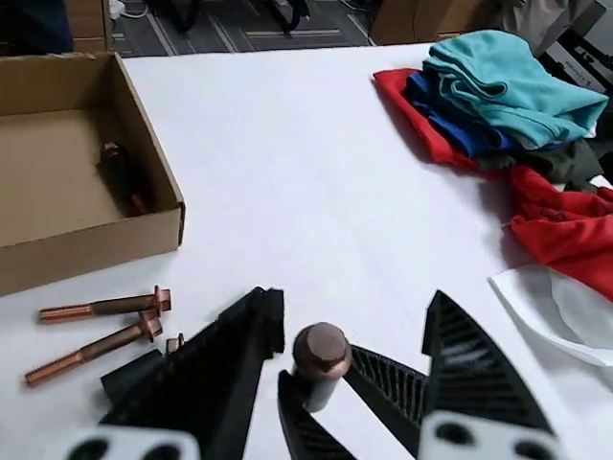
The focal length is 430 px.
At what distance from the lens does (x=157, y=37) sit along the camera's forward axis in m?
1.544

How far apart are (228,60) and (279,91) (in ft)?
0.200

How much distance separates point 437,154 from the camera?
0.435 meters

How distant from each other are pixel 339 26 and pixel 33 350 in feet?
6.583

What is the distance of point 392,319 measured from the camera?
333mm

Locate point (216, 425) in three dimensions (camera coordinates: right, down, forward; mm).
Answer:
(-16, 36, 79)

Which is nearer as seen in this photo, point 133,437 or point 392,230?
point 133,437

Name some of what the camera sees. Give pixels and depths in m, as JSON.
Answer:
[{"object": "cardboard box", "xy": [144, 225], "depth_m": 0.269}, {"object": "worktop", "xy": [316, 192], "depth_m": 0.383}]

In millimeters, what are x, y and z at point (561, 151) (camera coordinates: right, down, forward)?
(277, -85, 471)

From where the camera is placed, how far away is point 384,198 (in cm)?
40.2

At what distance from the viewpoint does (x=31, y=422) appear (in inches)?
9.18

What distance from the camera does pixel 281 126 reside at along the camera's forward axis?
0.415 metres

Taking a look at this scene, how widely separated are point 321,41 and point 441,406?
77.10 inches

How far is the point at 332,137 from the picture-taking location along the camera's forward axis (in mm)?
429

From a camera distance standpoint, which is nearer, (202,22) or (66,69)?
(66,69)

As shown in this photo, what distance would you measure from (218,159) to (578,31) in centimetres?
263.8

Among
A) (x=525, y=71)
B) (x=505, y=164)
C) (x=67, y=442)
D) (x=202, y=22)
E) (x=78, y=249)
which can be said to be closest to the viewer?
(x=67, y=442)

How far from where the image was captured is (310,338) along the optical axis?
0.148m
